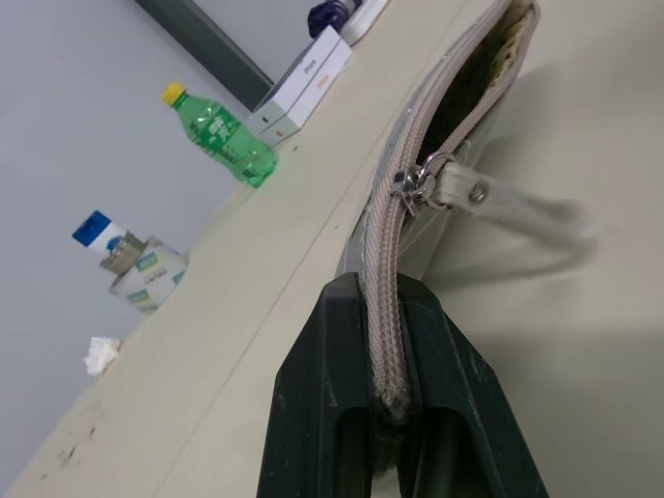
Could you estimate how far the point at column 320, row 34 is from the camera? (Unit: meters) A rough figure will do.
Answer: roughly 0.60 meters
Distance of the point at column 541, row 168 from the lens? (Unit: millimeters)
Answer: roughly 172 millimeters
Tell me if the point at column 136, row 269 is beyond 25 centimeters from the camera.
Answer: yep
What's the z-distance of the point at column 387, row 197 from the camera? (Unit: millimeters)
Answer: roughly 84 millimeters
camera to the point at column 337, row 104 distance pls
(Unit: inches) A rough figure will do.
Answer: roughly 20 inches
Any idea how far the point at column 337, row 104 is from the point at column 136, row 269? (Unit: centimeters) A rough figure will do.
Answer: roughly 33 centimeters
